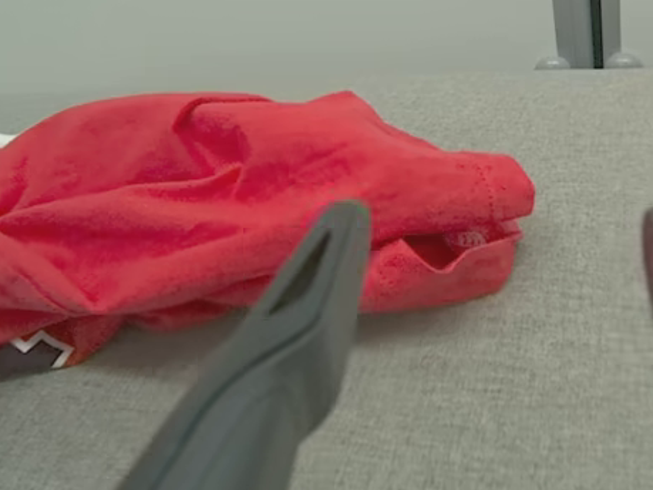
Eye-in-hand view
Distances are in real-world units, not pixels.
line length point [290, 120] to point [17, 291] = 9.4 cm
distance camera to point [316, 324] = 8.6 cm
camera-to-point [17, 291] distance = 23.6 cm
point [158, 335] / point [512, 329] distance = 12.4 cm
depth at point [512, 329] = 21.7 cm
